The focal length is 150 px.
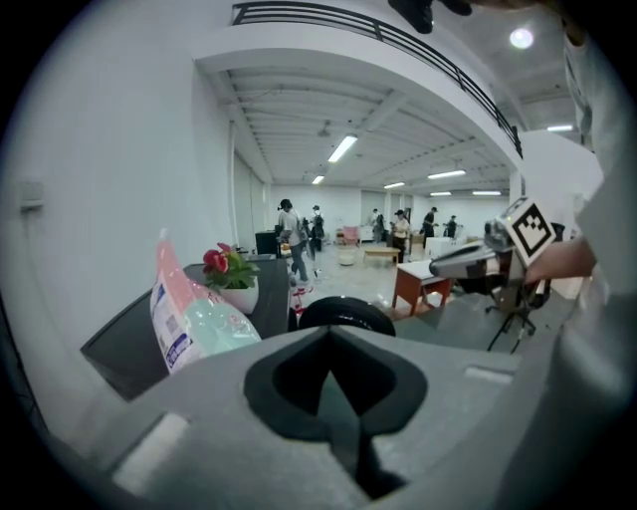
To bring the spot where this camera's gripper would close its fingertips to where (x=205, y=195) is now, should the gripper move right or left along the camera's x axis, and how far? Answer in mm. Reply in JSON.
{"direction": "left", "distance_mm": 1098}

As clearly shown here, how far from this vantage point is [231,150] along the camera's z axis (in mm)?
1599

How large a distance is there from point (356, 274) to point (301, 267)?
1203 mm

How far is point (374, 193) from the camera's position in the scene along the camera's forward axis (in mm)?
4971

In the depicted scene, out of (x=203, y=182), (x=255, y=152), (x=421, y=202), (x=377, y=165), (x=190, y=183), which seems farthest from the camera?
(x=421, y=202)

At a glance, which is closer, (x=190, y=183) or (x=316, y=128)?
(x=190, y=183)

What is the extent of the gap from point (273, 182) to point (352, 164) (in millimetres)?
2794

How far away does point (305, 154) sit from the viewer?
3.356 meters

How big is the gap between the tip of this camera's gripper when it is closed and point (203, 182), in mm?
1619

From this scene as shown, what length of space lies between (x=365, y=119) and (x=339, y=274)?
2.893 metres

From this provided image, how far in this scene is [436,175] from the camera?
3267 mm

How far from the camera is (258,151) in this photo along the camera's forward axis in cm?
280.9

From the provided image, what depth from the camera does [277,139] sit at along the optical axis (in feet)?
8.327

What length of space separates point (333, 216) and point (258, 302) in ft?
16.286

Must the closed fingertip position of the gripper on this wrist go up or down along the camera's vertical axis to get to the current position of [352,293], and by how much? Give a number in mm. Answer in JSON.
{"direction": "down", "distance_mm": 621}

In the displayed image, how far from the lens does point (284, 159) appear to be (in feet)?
11.906

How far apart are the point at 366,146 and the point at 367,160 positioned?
2.730 ft

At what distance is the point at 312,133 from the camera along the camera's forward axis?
7.734 ft

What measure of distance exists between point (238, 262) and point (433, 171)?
5367 millimetres

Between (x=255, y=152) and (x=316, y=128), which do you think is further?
(x=255, y=152)

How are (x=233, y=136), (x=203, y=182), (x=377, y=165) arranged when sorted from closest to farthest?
(x=203, y=182) → (x=233, y=136) → (x=377, y=165)

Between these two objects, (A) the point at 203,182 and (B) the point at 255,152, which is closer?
(A) the point at 203,182

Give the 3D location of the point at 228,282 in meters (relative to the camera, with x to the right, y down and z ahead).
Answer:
(-0.183, 0.059, 0.261)

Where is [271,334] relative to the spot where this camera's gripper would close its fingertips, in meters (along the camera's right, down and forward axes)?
(-0.102, 0.098, 0.138)

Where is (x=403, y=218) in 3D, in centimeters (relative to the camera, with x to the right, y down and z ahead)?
(207.8, -86.0, 351.2)

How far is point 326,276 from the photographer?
3.093m

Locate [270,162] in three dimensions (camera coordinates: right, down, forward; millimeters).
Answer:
(-1490, -2565, 3798)
